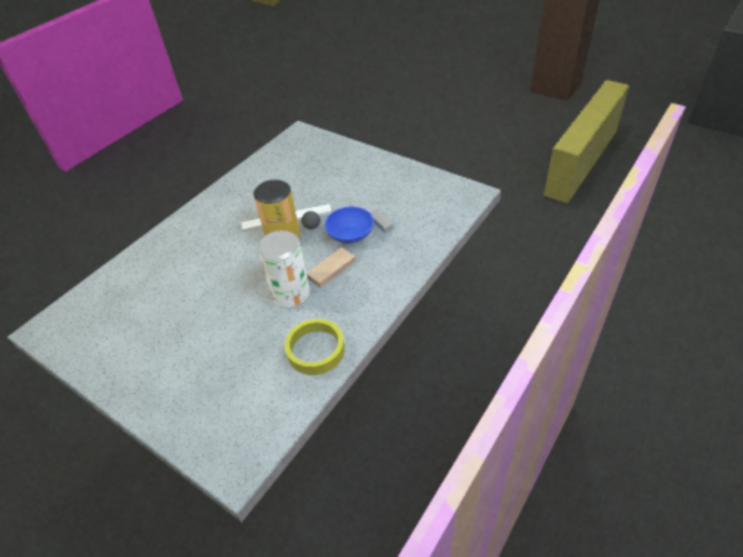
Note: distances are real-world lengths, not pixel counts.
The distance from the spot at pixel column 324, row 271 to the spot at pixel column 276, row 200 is 14.7 cm.
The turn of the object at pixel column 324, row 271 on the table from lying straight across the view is 46 deg.
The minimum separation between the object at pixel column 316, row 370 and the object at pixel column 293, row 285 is 5.3 cm.
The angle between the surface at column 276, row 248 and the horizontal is 2 deg.
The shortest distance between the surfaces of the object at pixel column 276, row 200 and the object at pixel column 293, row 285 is 7.4 cm.
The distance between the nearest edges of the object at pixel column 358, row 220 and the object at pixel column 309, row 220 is 2.0 cm.
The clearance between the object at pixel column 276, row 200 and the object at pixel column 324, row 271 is 7.5 cm.
